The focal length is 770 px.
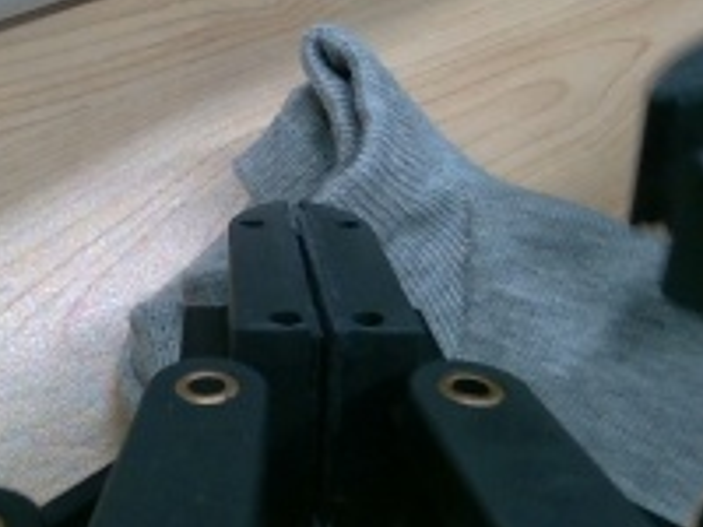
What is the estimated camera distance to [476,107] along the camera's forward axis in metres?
0.20

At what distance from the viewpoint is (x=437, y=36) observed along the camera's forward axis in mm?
209

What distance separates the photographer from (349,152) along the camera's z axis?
13.7 cm

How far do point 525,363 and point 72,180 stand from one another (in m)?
0.09

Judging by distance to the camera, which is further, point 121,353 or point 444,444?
point 121,353

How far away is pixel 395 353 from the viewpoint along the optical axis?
0.08m

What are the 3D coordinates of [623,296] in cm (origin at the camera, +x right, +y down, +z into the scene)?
(5.1, 0.6, 15.8)

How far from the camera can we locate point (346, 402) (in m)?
0.08

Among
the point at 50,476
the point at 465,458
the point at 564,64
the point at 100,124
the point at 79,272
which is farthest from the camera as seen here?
the point at 564,64

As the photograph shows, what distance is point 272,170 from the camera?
14.8cm

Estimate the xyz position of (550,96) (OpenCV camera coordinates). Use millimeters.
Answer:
(51, -44, 211)

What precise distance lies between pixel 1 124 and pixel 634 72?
0.588 ft

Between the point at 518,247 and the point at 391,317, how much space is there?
0.274ft

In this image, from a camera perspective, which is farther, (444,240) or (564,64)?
(564,64)

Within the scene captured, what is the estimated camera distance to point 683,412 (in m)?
0.14

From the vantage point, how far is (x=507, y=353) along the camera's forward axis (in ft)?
0.46

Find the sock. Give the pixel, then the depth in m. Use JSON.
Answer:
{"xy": [507, 279], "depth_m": 0.152}

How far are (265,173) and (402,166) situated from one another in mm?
27
